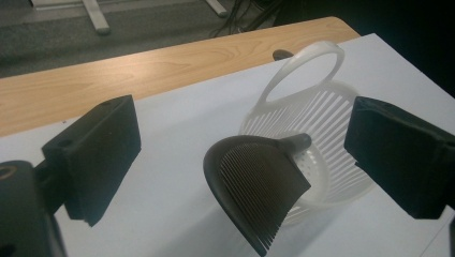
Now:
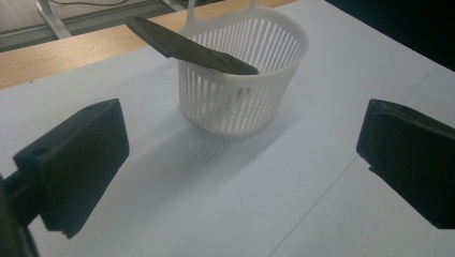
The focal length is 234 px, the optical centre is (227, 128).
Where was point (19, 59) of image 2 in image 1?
[55, 82]
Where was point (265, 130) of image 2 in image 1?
[311, 216]
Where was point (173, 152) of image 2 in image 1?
[209, 237]
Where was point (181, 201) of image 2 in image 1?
out of view
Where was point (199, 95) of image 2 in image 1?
hidden
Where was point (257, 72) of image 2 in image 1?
[310, 141]
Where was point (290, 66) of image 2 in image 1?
[372, 188]
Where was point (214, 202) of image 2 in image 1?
out of view
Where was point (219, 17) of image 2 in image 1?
[289, 96]
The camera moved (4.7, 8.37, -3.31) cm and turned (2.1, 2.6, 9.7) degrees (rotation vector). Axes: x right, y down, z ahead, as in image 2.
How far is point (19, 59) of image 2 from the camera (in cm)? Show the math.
In image 1: (55, 82)
Lens distortion: small
Without the rotation = (55, 82) rotated by (-2.1, -2.6, -9.7) degrees = (34, 121)
Disparity in y = 121 - 59 = 62 px
Pixels from centre = 121 - 128 = -7 px
Depth = (focal length * move down - pixels from centre * move ahead) / disparity = (234 * 8.37 - (-7) * (-3.31)) / 62 = (1958.58 - 23.17) / 62 = 1935.41 / 62 = 31.2 cm
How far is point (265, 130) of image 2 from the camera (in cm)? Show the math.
In image 1: (311, 216)
Lens distortion: small
Without the rotation = (311, 216) rotated by (-2.1, -2.6, -9.7) degrees = (314, 210)
Disparity in y = 210 - 130 = 80 px
Pixels from centre = 210 - 128 = 82 px
Depth = (focal length * move down - pixels from centre * move ahead) / disparity = (234 * 8.37 - 82 * (-3.31)) / 80 = (1958.58 - (-271.42)) / 80 = 2230 / 80 = 27.9 cm
